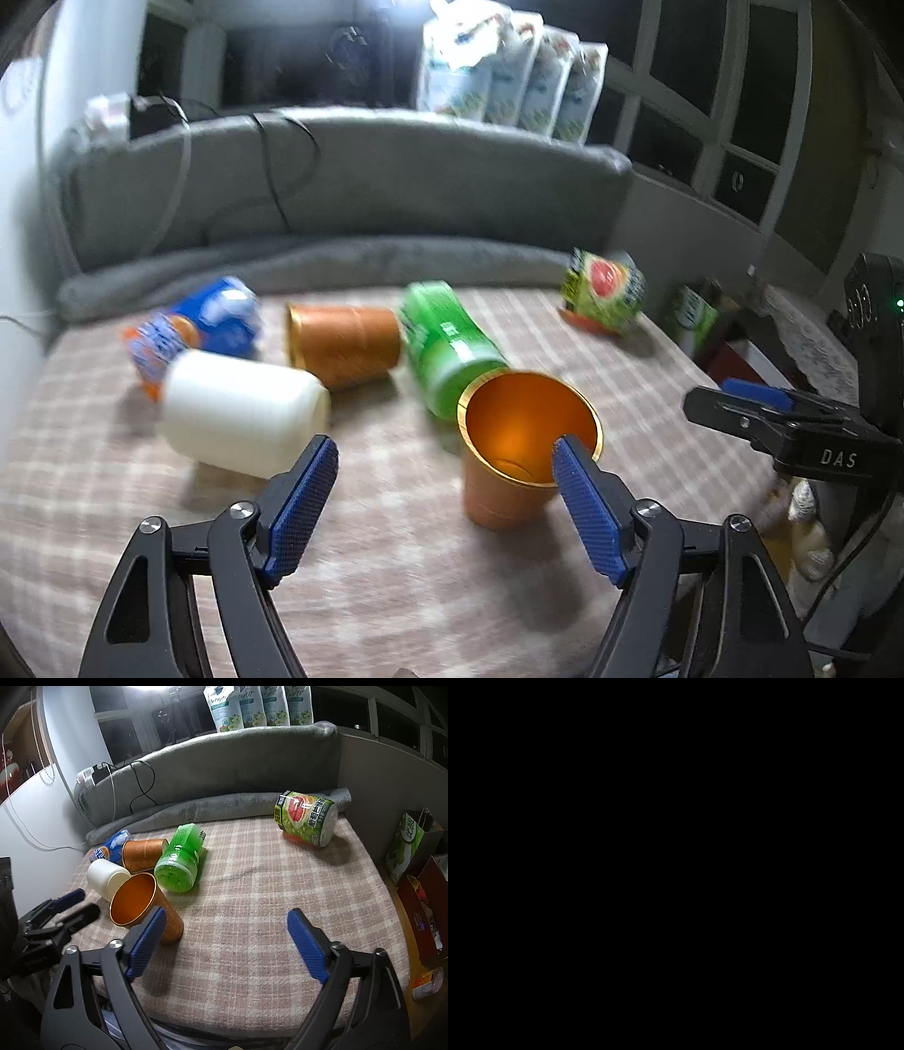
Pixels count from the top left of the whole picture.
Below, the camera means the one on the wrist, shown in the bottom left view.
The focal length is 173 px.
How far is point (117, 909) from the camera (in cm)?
17.8
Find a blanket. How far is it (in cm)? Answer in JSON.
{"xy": [252, 882], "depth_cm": 26.1}
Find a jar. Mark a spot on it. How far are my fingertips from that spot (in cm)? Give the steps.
Where the fingertips would meet: pixel (226, 910), depth: about 12.9 cm
Jar: pixel (179, 859), depth: about 24.4 cm
Forward = object depth - fingertip depth = 24.4 - 12.9 = 11.5 cm
Right of the fingertips: about -6.7 cm
Down from the fingertips: about -4.1 cm
Straight-line distance = sqrt(forward^2 + right^2 + down^2) = sqrt(11.5^2 + (-6.7)^2 + (-4.1)^2) = 13.9 cm
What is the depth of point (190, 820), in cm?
41.9
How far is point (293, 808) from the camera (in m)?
0.259
